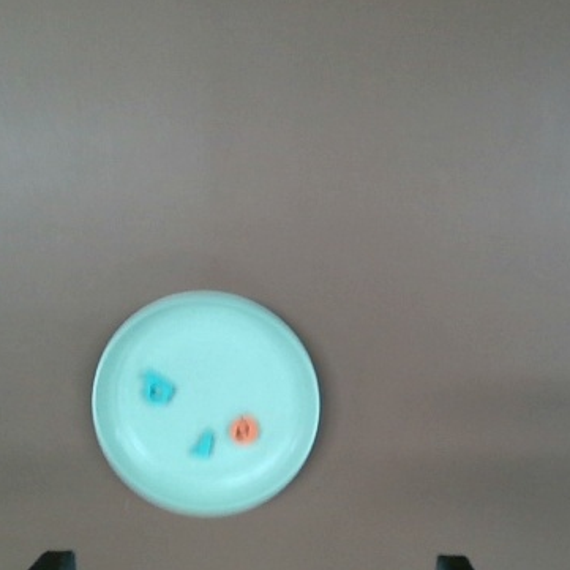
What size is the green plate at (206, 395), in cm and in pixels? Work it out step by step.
Physical size ≈ 19.8 cm
Edge pixels: (93, 403), (318, 403)
Size in pixels = 318 - 93 = 225 px
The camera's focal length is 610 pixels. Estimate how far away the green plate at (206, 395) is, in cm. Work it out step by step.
Distance = focal length * physical size / size in pixels = 610 * 19.8 / 225 = 53.7 cm
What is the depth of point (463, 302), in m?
0.545
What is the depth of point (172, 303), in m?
0.525
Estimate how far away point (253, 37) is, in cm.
50.9
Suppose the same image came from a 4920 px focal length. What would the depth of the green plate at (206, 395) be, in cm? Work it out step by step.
Distance = focal length * physical size / size in pixels = 4920 * 19.8 / 225 = 433.0 cm
